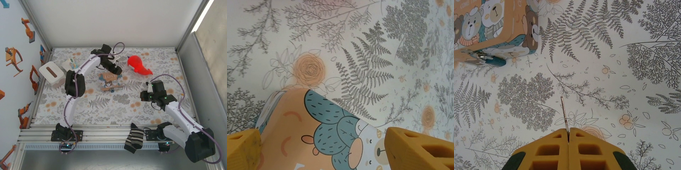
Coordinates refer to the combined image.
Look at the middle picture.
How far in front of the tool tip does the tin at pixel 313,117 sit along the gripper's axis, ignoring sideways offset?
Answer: 1.8 centimeters
